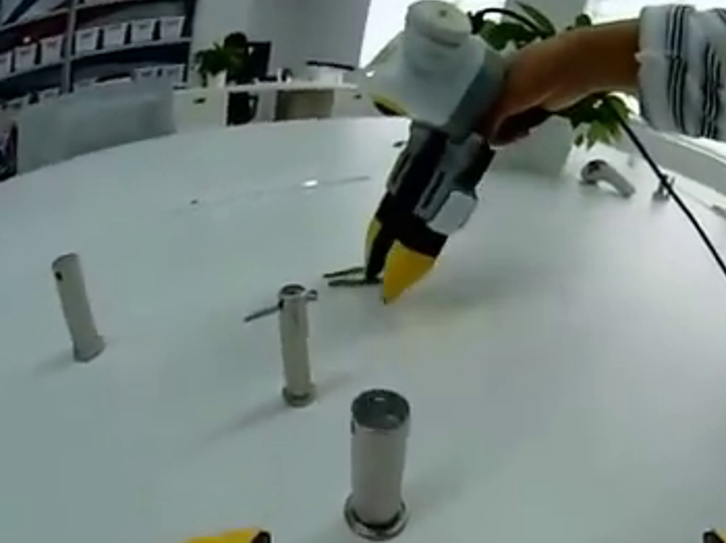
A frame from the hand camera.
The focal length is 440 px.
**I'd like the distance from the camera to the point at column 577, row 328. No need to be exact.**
31 centimeters.

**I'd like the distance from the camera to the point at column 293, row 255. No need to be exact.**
38 centimeters.

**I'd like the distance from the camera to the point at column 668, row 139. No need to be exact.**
189 centimeters.

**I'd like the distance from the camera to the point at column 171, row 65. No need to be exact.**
413 centimeters.

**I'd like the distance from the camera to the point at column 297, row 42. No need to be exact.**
474 centimeters.

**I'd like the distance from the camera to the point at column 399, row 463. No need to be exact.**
14 centimeters.

